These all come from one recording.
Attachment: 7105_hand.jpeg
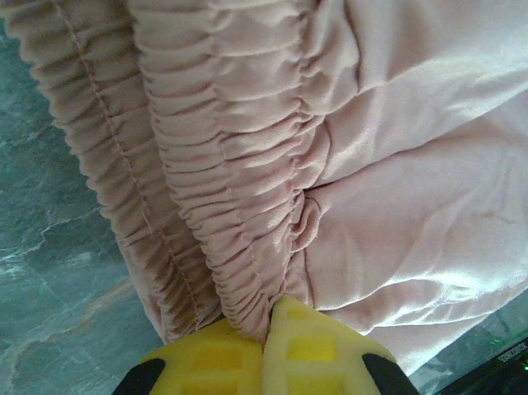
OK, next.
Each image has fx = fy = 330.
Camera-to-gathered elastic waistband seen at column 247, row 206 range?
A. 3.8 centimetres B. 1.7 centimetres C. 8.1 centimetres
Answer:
C.
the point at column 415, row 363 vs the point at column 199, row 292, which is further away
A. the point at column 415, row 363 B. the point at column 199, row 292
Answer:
A.
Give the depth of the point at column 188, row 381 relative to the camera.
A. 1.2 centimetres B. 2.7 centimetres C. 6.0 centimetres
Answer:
C.
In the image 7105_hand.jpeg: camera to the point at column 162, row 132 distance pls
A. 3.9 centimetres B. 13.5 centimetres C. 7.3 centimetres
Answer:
C.
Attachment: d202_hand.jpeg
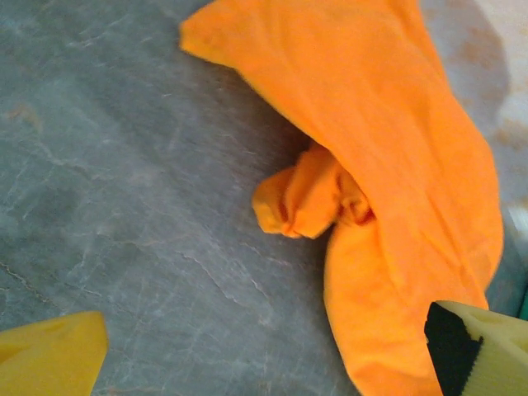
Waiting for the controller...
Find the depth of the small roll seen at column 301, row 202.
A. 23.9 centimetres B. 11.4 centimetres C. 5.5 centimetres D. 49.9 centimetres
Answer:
A.
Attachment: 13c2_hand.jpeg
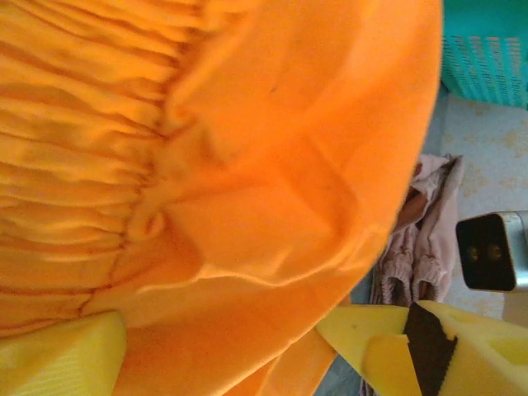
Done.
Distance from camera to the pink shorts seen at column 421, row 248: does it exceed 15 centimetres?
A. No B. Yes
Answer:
B.
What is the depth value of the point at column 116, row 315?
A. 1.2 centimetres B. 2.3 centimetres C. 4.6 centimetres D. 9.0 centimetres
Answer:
D.
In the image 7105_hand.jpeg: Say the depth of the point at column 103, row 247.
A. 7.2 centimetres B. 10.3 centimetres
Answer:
B.
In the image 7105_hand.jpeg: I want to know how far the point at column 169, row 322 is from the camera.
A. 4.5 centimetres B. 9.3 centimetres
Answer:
B.
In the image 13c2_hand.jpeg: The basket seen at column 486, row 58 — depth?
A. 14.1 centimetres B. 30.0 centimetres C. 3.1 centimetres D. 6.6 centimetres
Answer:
B.
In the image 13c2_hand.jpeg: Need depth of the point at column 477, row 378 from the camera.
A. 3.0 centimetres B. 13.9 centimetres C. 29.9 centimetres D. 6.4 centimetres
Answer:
D.
